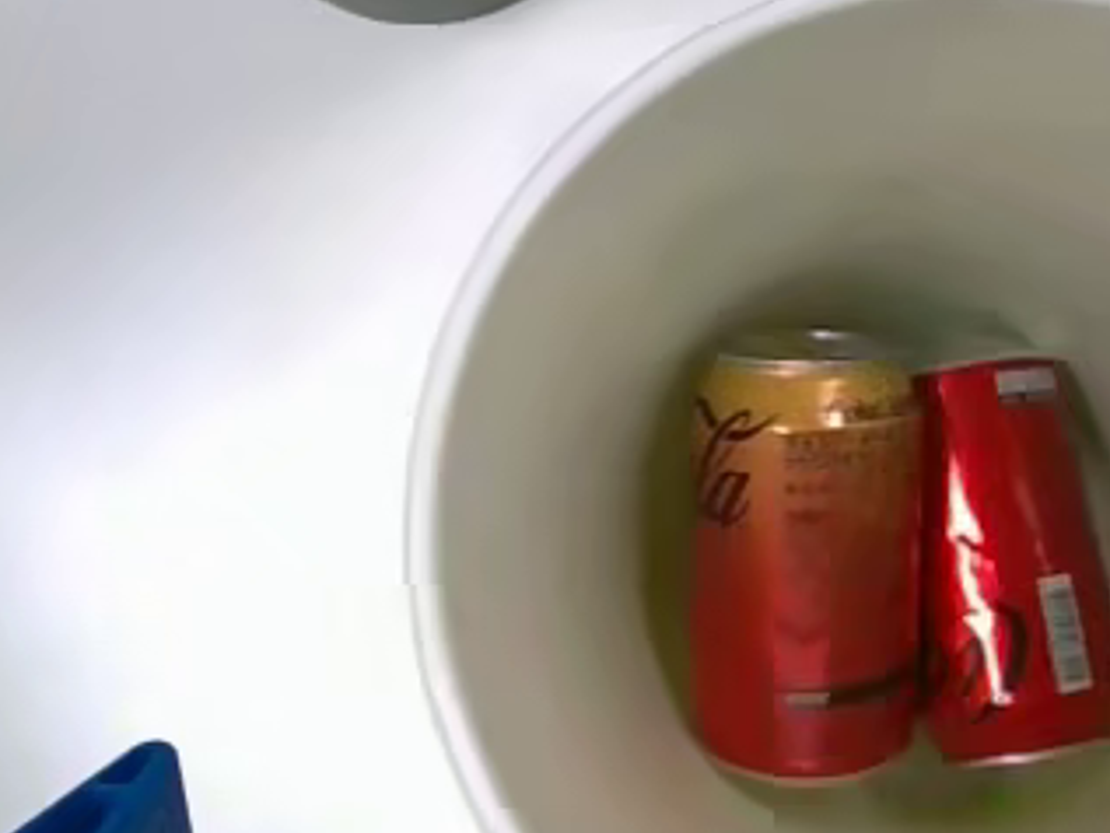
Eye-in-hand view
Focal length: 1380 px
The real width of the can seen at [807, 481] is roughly 6.2 cm.
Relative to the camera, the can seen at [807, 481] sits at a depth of 36.8 cm.
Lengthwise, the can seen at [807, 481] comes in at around 12.3 cm.
